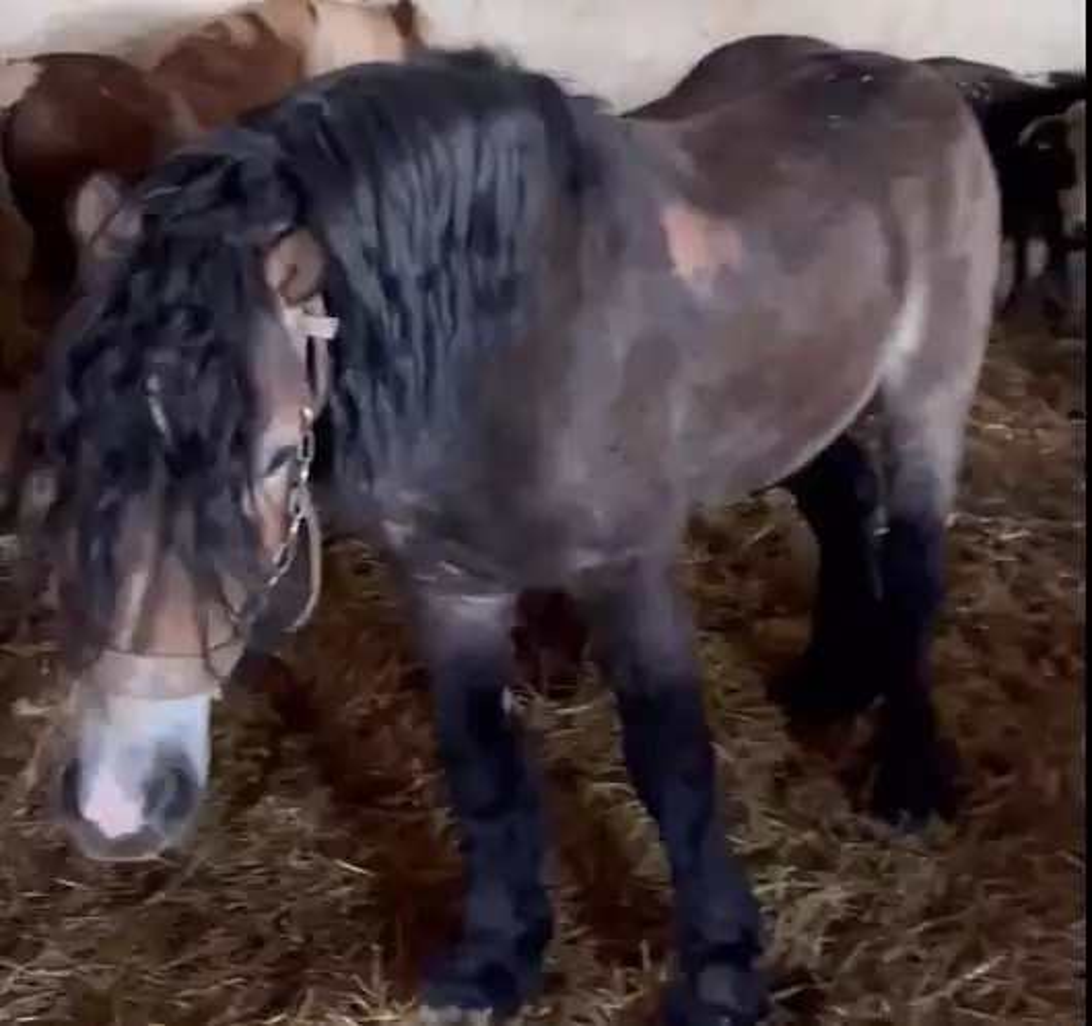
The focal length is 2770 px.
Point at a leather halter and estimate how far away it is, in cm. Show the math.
Pixel: (299, 520)
Endpoints: (167, 697), (336, 322)
Size in the image = √((336 - 167)² + (697 - 322)²) = 411 px
Real size ≈ 43.0 cm
Distance from the camera = focal length × real size / size in the image = 2770 × 43.0 / 411 = 289.8 cm
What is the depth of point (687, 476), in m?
3.27
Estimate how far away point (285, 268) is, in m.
2.78
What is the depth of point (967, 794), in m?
3.95
